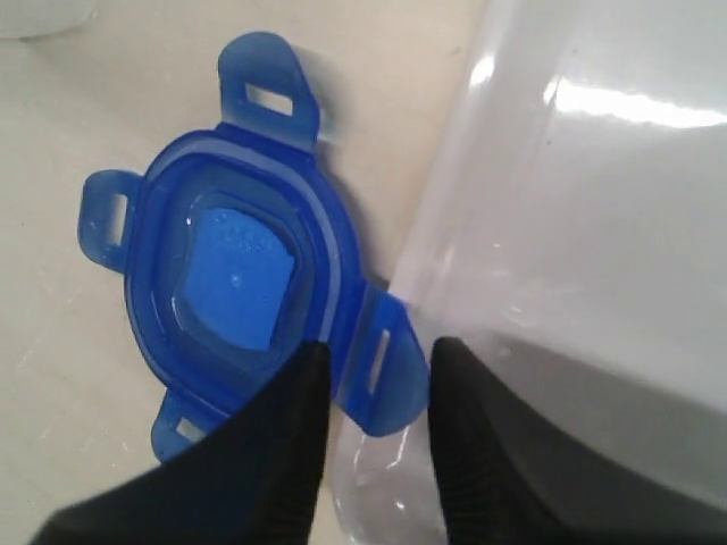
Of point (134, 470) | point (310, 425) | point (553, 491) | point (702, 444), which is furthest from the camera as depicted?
point (134, 470)

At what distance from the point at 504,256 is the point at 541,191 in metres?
0.017

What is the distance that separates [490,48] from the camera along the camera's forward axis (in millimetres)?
127

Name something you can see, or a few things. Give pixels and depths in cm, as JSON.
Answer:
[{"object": "tray", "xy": [591, 227], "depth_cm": 12.3}, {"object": "lid", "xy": [343, 256], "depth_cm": 13.2}]

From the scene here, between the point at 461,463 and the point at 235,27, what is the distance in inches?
5.04

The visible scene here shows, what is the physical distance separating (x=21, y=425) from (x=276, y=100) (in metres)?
0.172

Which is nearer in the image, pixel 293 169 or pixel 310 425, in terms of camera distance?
pixel 310 425

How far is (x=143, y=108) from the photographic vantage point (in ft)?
0.574

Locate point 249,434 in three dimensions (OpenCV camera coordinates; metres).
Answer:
(-0.015, 0.025, 0.077)

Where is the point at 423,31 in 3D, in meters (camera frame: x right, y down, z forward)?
(0.015, -0.053, 0.135)

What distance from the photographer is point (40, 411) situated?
0.214 metres

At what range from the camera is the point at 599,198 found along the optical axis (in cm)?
12.1

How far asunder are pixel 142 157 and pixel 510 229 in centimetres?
11.7

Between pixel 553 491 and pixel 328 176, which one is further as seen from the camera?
pixel 328 176

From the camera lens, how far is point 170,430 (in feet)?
0.547

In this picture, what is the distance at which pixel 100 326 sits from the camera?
0.195m

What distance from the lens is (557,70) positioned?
0.122 m

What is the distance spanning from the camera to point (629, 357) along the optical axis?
0.402ft
